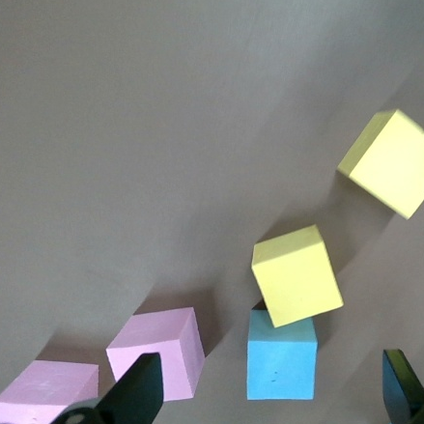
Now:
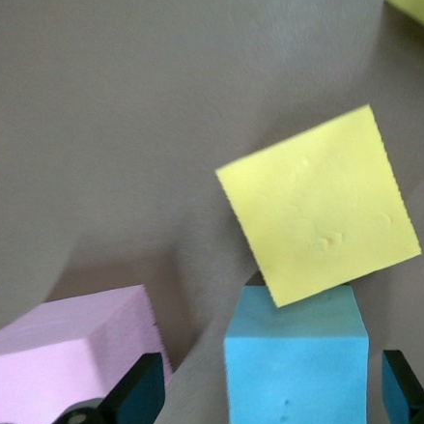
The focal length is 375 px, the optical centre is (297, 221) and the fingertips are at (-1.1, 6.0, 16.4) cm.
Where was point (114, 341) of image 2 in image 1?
[186, 340]
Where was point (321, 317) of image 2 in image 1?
[294, 331]
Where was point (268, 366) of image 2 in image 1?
[267, 355]
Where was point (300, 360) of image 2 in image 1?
[284, 352]
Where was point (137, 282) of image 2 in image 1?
[189, 305]
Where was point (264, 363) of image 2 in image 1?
[266, 353]
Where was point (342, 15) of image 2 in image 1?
[314, 174]
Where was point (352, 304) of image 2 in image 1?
[310, 324]
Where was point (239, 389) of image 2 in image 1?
[253, 366]
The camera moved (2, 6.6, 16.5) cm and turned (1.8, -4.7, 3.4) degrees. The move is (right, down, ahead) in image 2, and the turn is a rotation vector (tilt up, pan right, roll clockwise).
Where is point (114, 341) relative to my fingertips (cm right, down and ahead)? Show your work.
Same point in image 1: (186, 340)
Lens distortion: small
Without the rotation = (186, 340) rotated by (-1.8, 4.7, -3.4) degrees = (225, 356)
Parallax in x = 225 - 114 = 111 px
Pixels from centre = 225 - 297 = -72 px
Depth = (focal length * move right - pixels from centre * move ahead) / parallax = (375 * 2 - (-72) * 16.5) / 111 = (750 - (-1188)) / 111 = 1938 / 111 = 17.5 cm
Right of the camera ~ -8.7 cm
Down from the camera ~ 5.6 cm
Offset = (right, down, depth) - fingertips = (-8.7, 5.6, 17.5) - (-1.1, 6.0, 16.4) = (-7.6, -0.4, 1.1) cm
Is that point where the fingertips would close? no
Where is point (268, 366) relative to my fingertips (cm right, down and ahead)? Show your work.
Same point in image 1: (267, 355)
Lens distortion: small
Without the rotation = (267, 355) rotated by (-1.8, 4.7, -3.4) degrees = (306, 369)
Parallax in x = 306 - 268 = 38 px
Pixels from centre = 306 - 297 = 9 px
Depth = (focal length * move right - pixels from centre * move ahead) / parallax = (375 * 2 - 9 * 16.5) / 38 = (750 - 148.5) / 38 = 601.5 / 38 = 15.8 cm
Right of the camera = (x - centre x) * depth / focal length = (268 - 297) * 15.8 / 375 = -1.2 cm
Down from the camera = (y - centre y) * depth / focal length = (366 - 221) * 15.8 / 375 = 6.1 cm
Offset = (right, down, depth) - fingertips = (-1.2, 6.1, 15.8) - (-1.1, 6.0, 16.4) = (-0.1, 0.1, -0.6) cm
Is that point where the fingertips would close? yes
